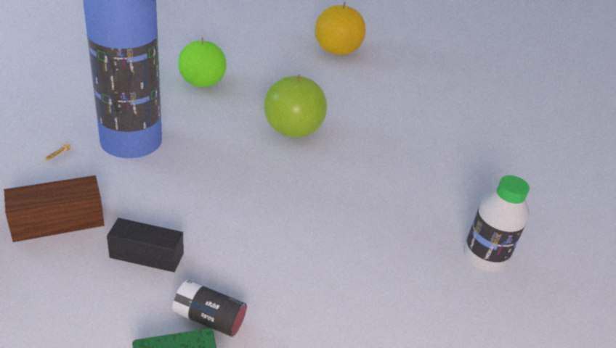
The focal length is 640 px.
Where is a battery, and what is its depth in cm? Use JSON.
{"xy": [209, 307], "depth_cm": 57.9}
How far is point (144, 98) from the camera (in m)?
0.733
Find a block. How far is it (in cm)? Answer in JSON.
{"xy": [53, 208], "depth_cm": 64.5}
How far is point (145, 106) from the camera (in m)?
0.741
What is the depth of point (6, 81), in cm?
87.4
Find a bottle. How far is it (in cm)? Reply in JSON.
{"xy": [497, 225], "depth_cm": 65.5}
